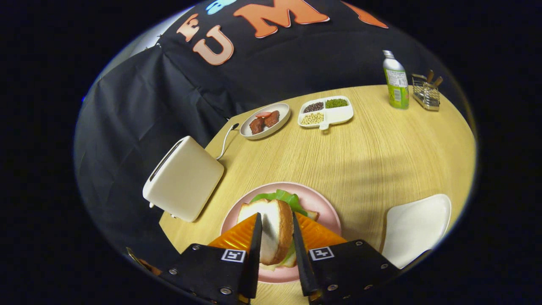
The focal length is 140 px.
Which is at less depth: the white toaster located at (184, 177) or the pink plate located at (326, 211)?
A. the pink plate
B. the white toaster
A.
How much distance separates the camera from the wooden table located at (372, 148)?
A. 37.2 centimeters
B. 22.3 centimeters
B.
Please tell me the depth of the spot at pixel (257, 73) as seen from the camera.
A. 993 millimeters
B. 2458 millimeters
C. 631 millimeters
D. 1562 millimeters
C.
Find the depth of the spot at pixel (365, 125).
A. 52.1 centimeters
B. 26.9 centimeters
B.
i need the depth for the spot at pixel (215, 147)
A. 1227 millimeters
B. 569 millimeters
B.
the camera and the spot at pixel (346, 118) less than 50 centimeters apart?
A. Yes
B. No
A.
